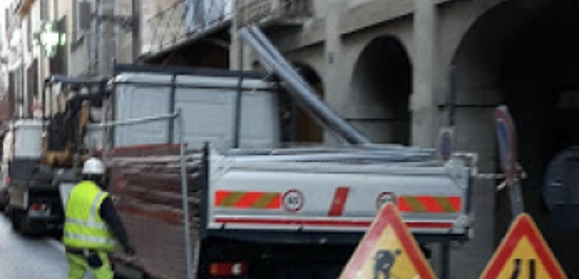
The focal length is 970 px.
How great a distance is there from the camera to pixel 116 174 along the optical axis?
10.5 metres

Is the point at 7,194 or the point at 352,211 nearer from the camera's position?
the point at 352,211

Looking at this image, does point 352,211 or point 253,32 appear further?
point 253,32

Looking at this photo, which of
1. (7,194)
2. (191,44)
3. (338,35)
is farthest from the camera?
(7,194)

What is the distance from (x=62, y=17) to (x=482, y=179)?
94.6 ft

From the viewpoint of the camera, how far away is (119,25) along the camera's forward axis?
1079 inches

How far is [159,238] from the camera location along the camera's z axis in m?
8.87

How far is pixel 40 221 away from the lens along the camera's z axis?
1887 cm

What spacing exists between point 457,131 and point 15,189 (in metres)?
13.3

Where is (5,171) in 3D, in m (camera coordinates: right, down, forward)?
(-7.33, 0.82, 24.59)

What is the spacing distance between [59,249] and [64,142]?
2898 millimetres

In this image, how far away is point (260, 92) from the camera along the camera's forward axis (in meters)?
12.1

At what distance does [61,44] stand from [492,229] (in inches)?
950

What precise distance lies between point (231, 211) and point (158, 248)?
5.20 feet

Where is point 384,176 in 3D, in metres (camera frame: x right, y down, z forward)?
(0.78, 0.30, 8.09)

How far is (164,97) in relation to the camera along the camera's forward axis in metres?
11.7

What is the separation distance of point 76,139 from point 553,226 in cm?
667

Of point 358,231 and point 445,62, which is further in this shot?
point 445,62

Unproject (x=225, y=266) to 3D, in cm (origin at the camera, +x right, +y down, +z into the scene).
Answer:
(-54, 108, 818)

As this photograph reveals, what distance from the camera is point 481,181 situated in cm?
1064

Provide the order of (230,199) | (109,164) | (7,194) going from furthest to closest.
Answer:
(7,194) > (109,164) > (230,199)

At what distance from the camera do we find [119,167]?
10.4 meters

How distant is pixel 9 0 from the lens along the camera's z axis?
62020 millimetres
